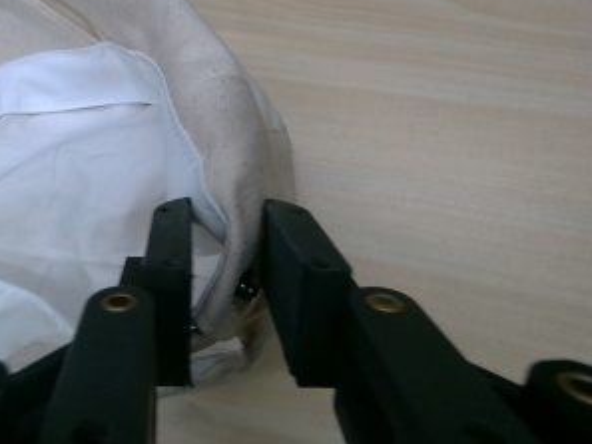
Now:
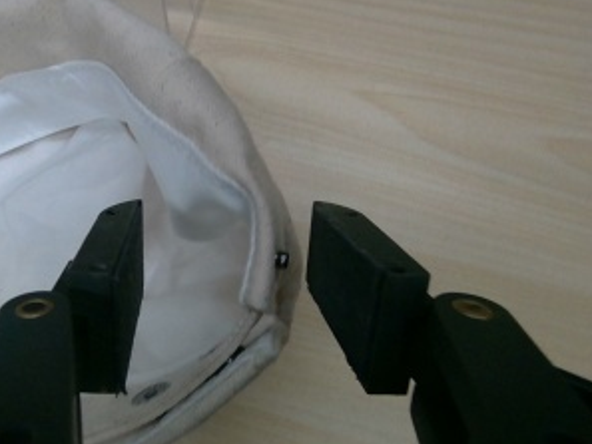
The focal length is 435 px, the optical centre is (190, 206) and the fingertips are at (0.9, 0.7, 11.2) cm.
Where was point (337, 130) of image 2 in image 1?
[387, 12]
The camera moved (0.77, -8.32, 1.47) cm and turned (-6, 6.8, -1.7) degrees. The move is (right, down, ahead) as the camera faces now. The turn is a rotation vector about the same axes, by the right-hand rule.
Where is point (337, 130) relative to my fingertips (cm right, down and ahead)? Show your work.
In image 1: (387, 12)
Lens distortion: small
With the camera's turn undone = (387, 12) rotated by (6, -6.8, 1.7) degrees = (342, -29)
Disparity in y = -29 - 130 = -159 px
Pixels from centre = -29 - 206 = -235 px
Depth = (focal length * move down - pixels from centre * move ahead) / disparity = (435 * (-8.32) - (-235) * 1.47) / (-159) = (-3619.2 - (-345.45)) / (-159) = -3273.75 / (-159) = 20.6 cm
Right of the camera = (x - centre x) * depth / focal length = (337 - 190) * 20.6 / 435 = 7.0 cm
Down from the camera = (y - centre y) * depth / focal length = (130 - 206) * 20.6 / 435 = -3.6 cm
From the fingertips = (right, down, depth) - fingertips = (7.0, -3.6, 20.6) - (0.9, 0.7, 11.2) = (6.1, -4.3, 9.4) cm
Would closing now pinch that exact spot? no
